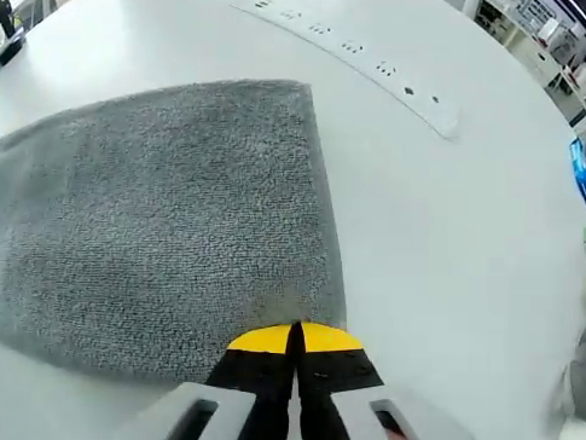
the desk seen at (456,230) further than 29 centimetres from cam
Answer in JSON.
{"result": false}
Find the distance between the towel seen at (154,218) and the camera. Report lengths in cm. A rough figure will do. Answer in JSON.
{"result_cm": 12}
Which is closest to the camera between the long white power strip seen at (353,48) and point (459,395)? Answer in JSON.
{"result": "point (459,395)"}
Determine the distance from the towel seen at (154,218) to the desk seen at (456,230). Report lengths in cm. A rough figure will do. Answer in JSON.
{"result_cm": 20}
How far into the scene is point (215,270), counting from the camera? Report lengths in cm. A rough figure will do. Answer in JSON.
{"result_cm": 12}
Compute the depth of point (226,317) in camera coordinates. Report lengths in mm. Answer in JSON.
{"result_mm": 110}
